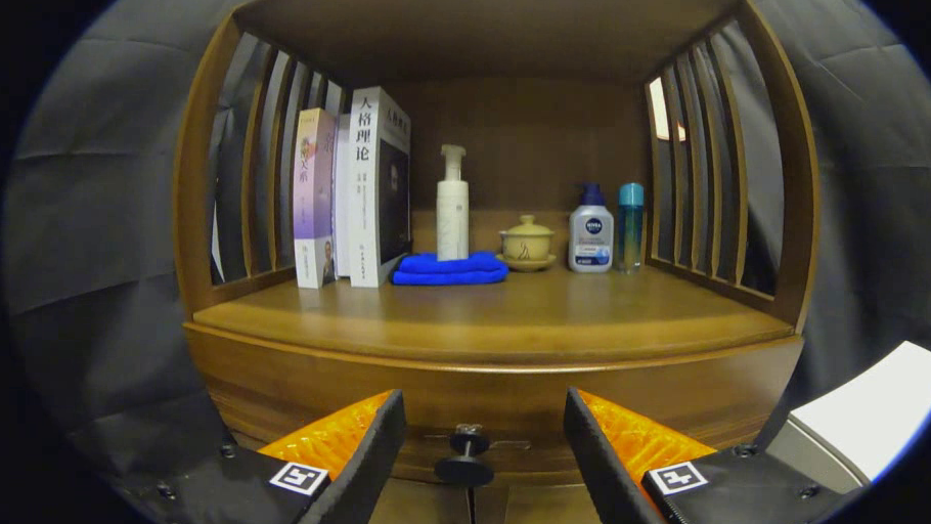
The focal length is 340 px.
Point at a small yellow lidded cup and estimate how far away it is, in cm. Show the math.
Position in the image: (528, 245)
Edges: (501, 243), (551, 243)
Apparent span = 551 - 501 = 50 px
Real span ≈ 6.8 cm
Distance from the camera = focal length · real span / apparent span = 340 · 6.8 / 50 = 46.2 cm
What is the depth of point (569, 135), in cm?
51.3
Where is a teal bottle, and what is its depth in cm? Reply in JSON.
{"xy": [631, 224], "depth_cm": 44.3}
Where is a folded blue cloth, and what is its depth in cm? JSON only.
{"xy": [449, 269], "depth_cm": 37.9}
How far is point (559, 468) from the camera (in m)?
0.19
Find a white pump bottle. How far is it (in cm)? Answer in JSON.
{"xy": [452, 204], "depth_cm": 42.7}
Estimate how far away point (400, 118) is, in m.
0.43
